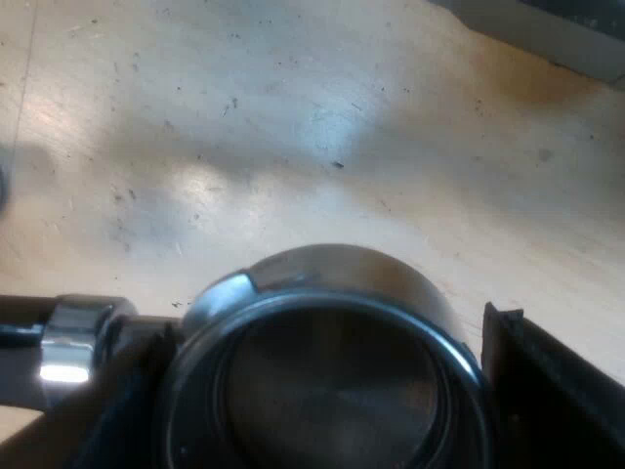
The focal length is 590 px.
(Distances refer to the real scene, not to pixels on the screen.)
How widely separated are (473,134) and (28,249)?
21.6 cm

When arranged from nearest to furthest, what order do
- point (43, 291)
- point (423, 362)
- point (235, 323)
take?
point (235, 323) < point (423, 362) < point (43, 291)

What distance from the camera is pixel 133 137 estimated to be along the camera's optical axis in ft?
0.885

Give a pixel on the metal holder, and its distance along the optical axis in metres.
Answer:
(333, 381), 0.127 metres

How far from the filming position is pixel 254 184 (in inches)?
10.49

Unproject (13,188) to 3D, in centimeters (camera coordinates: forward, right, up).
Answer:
(28.6, -14.7, 2.7)

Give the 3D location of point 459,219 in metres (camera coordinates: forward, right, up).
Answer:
(0.256, 0.059, 0.011)

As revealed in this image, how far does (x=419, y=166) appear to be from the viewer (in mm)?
253

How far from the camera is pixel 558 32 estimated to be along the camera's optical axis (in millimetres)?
194

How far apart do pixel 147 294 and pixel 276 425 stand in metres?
0.177

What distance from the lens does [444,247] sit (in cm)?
26.1

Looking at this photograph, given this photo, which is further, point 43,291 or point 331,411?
point 43,291

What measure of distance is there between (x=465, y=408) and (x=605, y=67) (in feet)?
0.503

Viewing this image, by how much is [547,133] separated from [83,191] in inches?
8.14

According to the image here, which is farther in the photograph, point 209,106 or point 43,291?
point 43,291

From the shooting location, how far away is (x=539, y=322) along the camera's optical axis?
0.263 metres

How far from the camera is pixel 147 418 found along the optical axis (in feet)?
0.315

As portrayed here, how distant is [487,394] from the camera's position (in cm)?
9.9
